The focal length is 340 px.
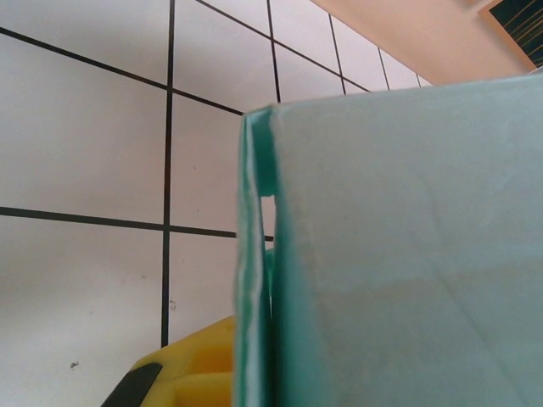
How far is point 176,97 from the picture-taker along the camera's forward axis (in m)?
0.232

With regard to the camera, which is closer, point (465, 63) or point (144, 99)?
point (144, 99)

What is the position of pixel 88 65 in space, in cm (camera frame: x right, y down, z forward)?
(-11.0, -8.5, 20.1)

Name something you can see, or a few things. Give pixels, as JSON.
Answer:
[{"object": "paper box", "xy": [407, 237]}]

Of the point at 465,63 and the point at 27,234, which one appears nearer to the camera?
the point at 27,234

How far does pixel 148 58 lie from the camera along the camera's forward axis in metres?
0.229

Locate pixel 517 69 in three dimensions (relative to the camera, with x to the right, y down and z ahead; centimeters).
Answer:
(43.9, -24.0, 58.7)

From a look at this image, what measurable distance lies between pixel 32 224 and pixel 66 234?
0.015 metres

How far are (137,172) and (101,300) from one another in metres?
0.075

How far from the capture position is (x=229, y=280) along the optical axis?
0.694 ft

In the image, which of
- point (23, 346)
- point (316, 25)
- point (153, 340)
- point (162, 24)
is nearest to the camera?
point (23, 346)

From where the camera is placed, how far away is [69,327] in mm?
153

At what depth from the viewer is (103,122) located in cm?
19.5

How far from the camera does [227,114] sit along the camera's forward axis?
25.7 cm

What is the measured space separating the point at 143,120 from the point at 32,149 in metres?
0.064

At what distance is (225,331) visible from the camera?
0.079 meters

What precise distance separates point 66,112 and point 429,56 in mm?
541

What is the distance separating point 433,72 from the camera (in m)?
0.560
